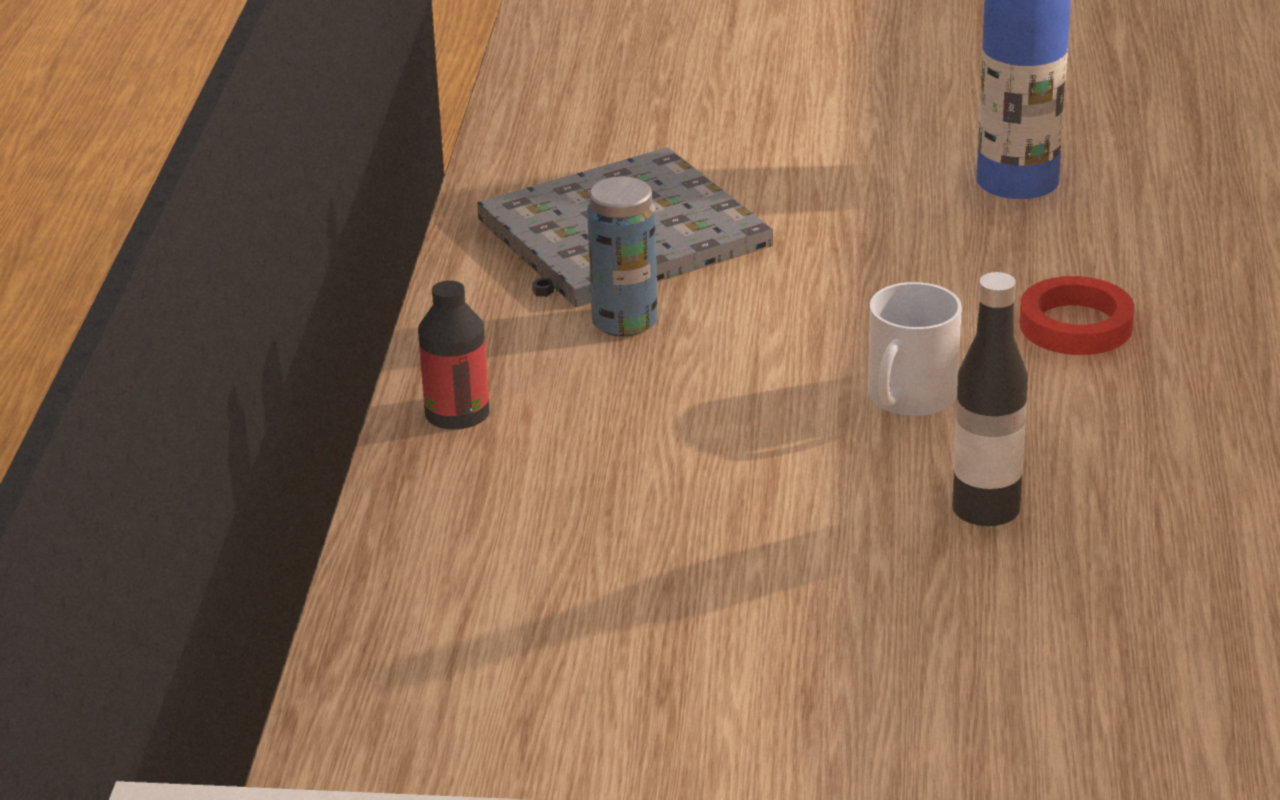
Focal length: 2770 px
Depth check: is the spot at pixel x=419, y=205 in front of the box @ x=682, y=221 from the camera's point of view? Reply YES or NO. NO
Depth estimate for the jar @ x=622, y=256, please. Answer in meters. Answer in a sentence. The depth is 2.7 m.
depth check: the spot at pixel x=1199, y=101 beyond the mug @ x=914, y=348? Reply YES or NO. YES
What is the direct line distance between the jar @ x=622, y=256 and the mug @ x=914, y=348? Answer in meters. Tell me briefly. Around 0.3 m.
